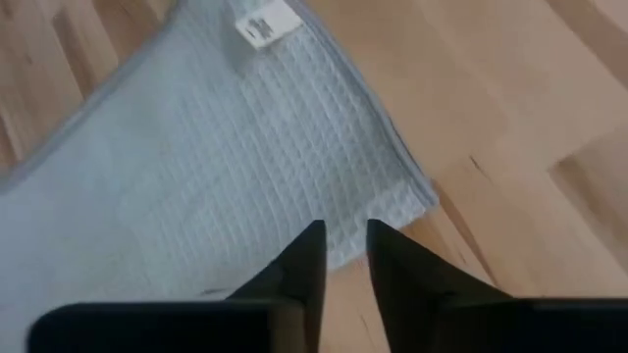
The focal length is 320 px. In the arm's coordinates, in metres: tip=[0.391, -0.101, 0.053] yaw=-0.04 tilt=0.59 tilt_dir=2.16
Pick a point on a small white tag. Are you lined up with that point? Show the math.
Small white tag: pixel (273, 20)
Spot straight below the gripper: (378, 226)
Offset right in the picture ~ -0.059 m
Offset up in the picture ~ 0.120 m
Picture right, in the arm's axes = (cos(yaw), sin(yaw)) = (cos(-0.04), sin(-0.04)) = (0.999, -0.040)
Picture up, in the arm's axes = (-sin(yaw), cos(yaw)) = (0.040, 0.999)
Move = offset right * picture right + offset up * picture up = -0.059 * (0.999, -0.040) + 0.120 * (0.040, 0.999) = (-0.054, 0.122) m
Target = tip + move = (0.391, -0.101) + (-0.054, 0.122) = (0.337, 0.021) m
Distance to move = sqrt((-0.054)**2 + 0.122**2) = 0.133 m
Lined up (within 0.02 m)? 0.133 >= 0.02, so no
